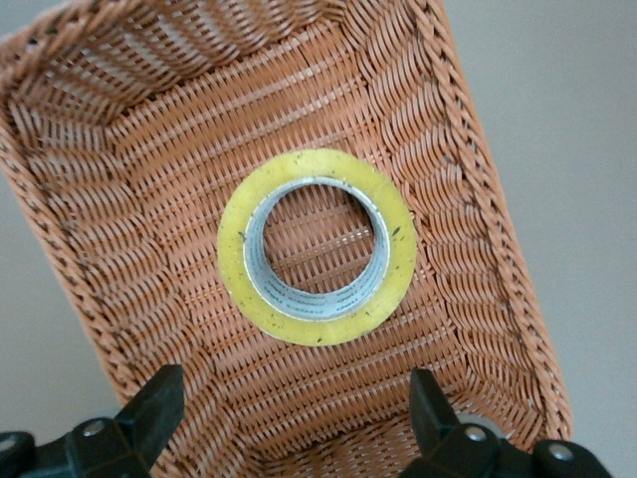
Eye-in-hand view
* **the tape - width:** 112 mm
